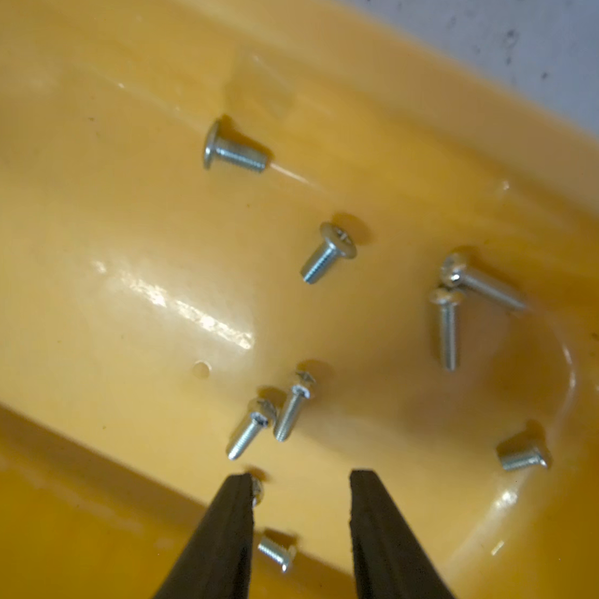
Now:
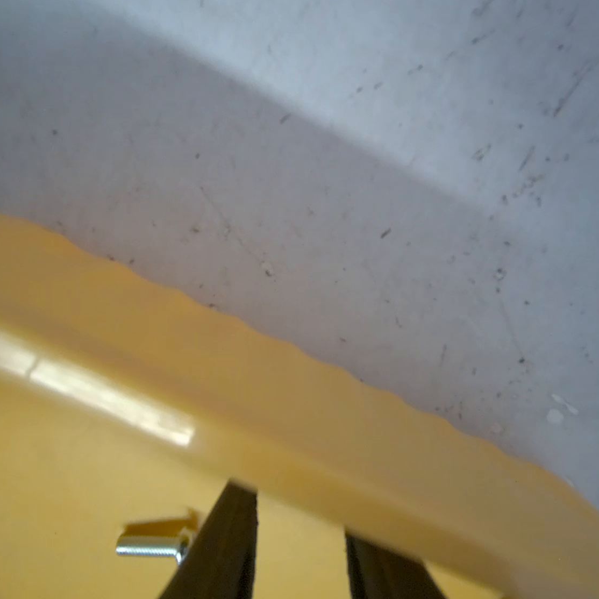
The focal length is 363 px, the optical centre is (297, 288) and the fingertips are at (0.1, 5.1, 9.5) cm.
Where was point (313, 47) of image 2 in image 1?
out of view
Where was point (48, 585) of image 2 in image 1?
[59, 399]
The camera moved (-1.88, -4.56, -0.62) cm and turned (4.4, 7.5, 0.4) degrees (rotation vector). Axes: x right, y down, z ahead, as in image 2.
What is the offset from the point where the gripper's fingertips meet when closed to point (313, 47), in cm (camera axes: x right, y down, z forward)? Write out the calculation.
In image 1: out of view, so can't triangulate
Depth by eye ≈ 9.1 cm
Right of the camera ≈ 0.4 cm
Down from the camera ≈ -5.6 cm
Offset = (right, down, depth) − fingertips = (0.4, -5.6, 9.1) − (0.1, 5.1, 9.5) = (0.3, -10.7, -0.4) cm
If I closed now, would that point be between the fingertips? no
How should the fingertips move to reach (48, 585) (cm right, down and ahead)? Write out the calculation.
In image 1: (59, 399)
Lens distortion: small, but non-square pixels can throw off triangulation
Depth by eye ≈ 12.1 cm
Right of the camera ≈ -8.3 cm
Down from the camera ≈ 9.3 cm
Offset = (right, down, depth) − fingertips = (-8.3, 9.3, 12.1) − (0.1, 5.1, 9.5) = (-8.4, 4.2, 2.6) cm
If I closed now, would that point be between the fingertips? no
